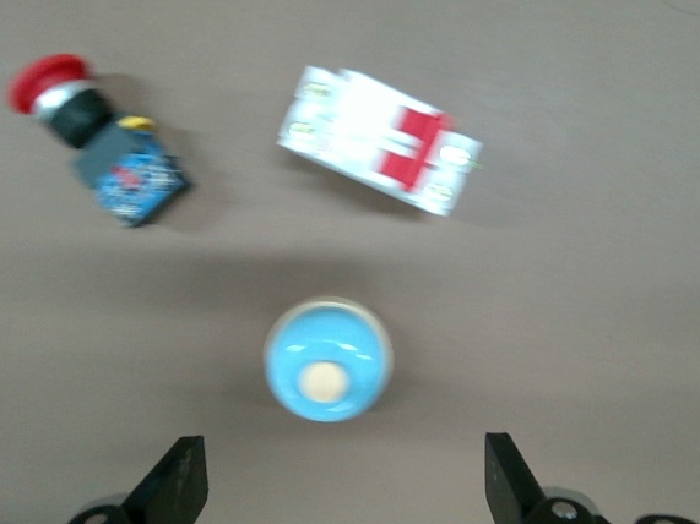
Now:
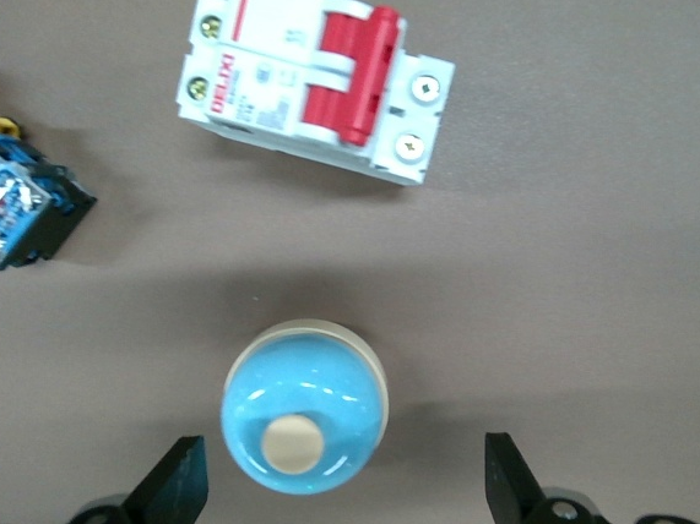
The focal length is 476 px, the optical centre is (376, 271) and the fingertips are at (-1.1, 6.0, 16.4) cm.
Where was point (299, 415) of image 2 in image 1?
[328, 362]
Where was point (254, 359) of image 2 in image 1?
[295, 321]
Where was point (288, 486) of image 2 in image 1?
[311, 412]
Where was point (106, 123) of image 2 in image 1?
[212, 129]
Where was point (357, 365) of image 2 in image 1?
[372, 335]
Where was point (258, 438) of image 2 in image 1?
[295, 375]
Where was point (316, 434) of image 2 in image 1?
[339, 376]
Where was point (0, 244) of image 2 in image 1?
[133, 210]
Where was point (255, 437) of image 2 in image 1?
[293, 374]
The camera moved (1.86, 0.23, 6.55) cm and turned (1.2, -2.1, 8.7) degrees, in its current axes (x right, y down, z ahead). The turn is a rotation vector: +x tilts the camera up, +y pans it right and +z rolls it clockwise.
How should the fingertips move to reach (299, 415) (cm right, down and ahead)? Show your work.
Same point in image 1: (328, 362)
Lens distortion: small
Without the rotation = (328, 362) rotated by (-1.2, 2.1, -8.7) degrees = (360, 377)
Shift in x = 360 - 299 = 61 px
Pixels from centre = 360 - 376 = -16 px
Depth = (focal length × move right - pixels from centre × move ahead) / shift = (476 × 1.86 - (-16) × 6.55) / 61 = (885.36 - (-104.8)) / 61 = 990.16 / 61 = 16.2 cm
Right of the camera = (x - centre x) × depth / focal length = (299 - 376) × 16.2 / 476 = -2.6 cm
Down from the camera = (y - centre y) × depth / focal length = (415 - 271) × 16.2 / 476 = 4.9 cm
From the fingertips = (right, down, depth) - fingertips = (-2.6, 4.9, 16.2) - (-1.1, 6.0, 16.4) = (-1.5, -1.1, -0.2) cm
Would closing now pinch that exact spot? maybe
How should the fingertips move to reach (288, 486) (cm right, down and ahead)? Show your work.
Same point in image 1: (311, 412)
Lens distortion: small
Without the rotation = (311, 412) rotated by (-1.2, 2.1, -8.7) degrees = (351, 429)
Shift in x = 351 - 288 = 63 px
Pixels from centre = 351 - 376 = -25 px
Depth = (focal length × move right - pixels from centre × move ahead) / shift = (476 × 1.86 - (-25) × 6.55) / 63 = (885.36 - (-163.75)) / 63 = 1049.11 / 63 = 16.7 cm
Right of the camera = (x - centre x) × depth / focal length = (288 - 376) × 16.7 / 476 = -3.1 cm
Down from the camera = (y - centre y) × depth / focal length = (486 - 271) × 16.7 / 476 = 7.5 cm
From the fingertips = (right, down, depth) - fingertips = (-3.1, 7.5, 16.7) - (-1.1, 6.0, 16.4) = (-2.0, 1.5, 0.3) cm
Would closing now pinch that exact spot? maybe
